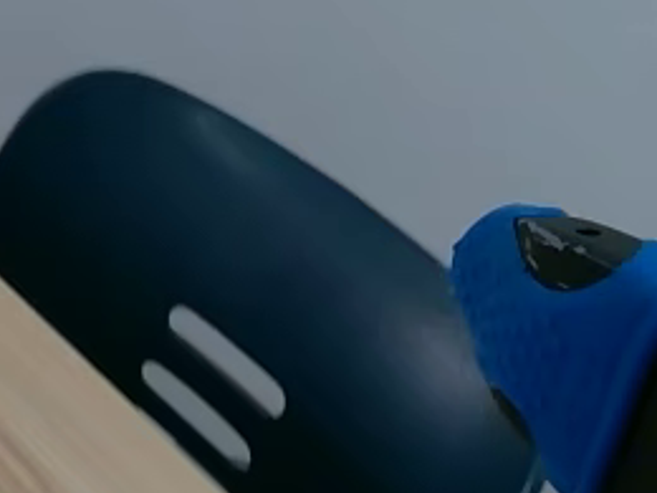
whats closer to the camera the point at (208, 468) or the point at (514, 362)
Answer in a sentence.
=> The point at (514, 362) sits closer.
Along the viewing direction, how far away is the chair near (264, 372) in millimeters? Answer in a sentence.
=> It's roughly 685 millimeters from the lens.
Tell me the distance from the camera to the point at (188, 34). Measure in millimeters. Tell me briefly.
=> Depth: 1018 millimeters.
